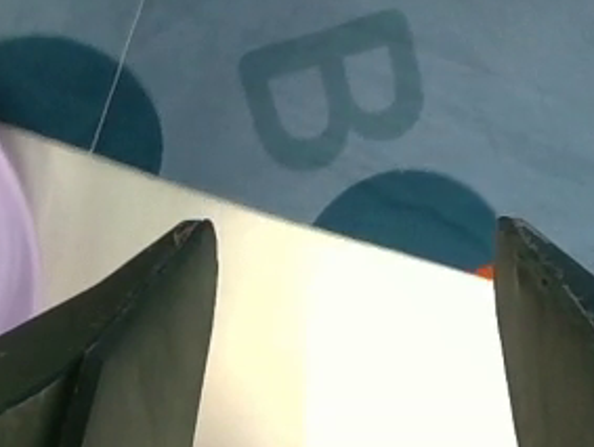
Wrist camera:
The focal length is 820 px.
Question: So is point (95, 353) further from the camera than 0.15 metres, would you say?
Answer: no

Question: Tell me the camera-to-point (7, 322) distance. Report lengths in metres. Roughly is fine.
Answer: 0.31

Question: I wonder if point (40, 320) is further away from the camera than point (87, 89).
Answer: no

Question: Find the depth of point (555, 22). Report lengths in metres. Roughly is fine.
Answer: 0.25

